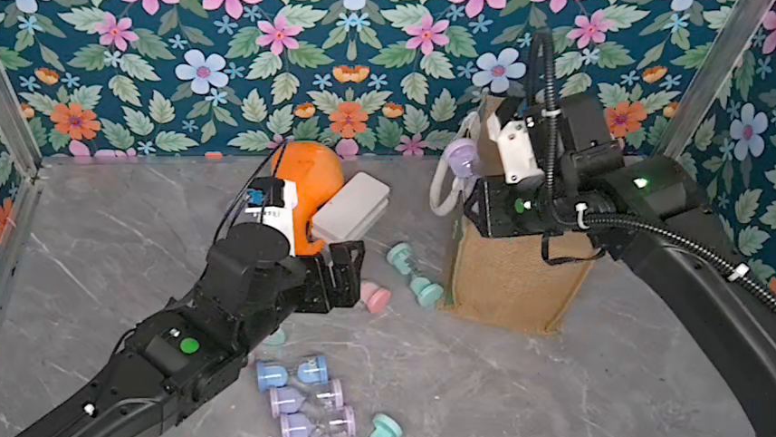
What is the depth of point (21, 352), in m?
0.993
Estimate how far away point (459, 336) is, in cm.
100.3
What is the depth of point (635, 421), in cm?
91.8
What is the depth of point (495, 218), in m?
0.695
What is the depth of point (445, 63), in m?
1.104
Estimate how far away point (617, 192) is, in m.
0.525
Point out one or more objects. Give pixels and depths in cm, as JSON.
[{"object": "teal hourglass", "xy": [386, 430], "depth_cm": 88.3}, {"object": "teal hourglass near bag", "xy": [399, 254], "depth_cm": 105.0}]
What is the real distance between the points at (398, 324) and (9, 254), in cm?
67.8
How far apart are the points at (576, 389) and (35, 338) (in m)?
0.799
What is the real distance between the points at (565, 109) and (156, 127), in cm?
81.4
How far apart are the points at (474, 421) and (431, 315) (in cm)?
17.3
